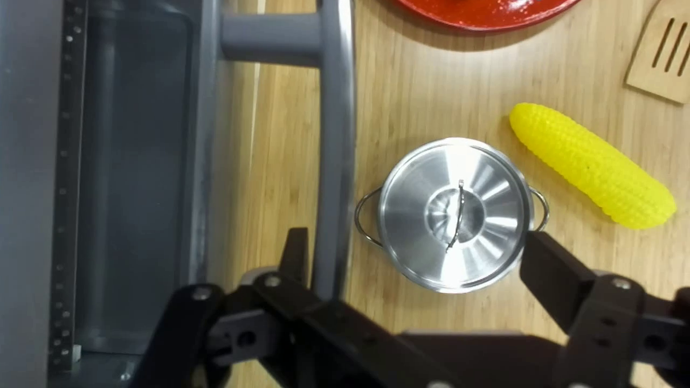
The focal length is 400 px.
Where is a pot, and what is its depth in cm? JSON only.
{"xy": [456, 206], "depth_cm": 30.4}
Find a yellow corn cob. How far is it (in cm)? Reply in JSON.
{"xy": [633, 198], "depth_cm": 32.5}
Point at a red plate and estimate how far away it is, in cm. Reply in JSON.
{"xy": [473, 15], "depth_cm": 36.2}
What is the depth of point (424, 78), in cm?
37.0
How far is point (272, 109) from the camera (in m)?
0.373
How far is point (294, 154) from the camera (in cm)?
37.3
